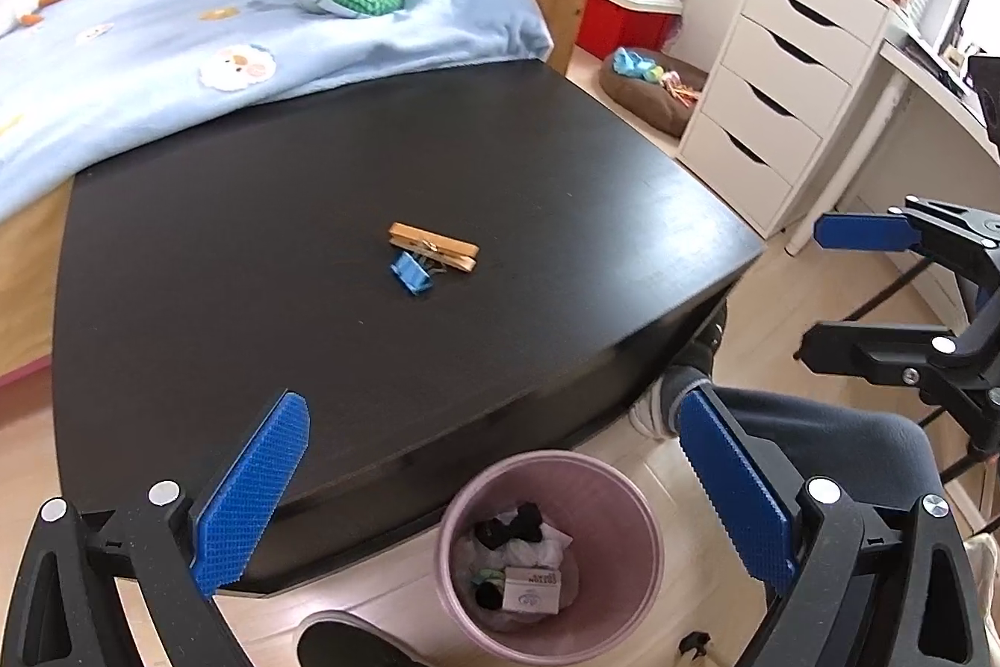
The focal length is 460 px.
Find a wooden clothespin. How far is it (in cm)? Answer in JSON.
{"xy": [452, 252], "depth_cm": 30.9}
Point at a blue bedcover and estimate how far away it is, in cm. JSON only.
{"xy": [158, 43], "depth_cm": 46.7}
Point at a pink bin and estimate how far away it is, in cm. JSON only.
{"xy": [582, 495], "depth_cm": 45.2}
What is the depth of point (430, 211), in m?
0.35
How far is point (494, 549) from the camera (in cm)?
48.3
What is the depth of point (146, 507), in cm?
5.7
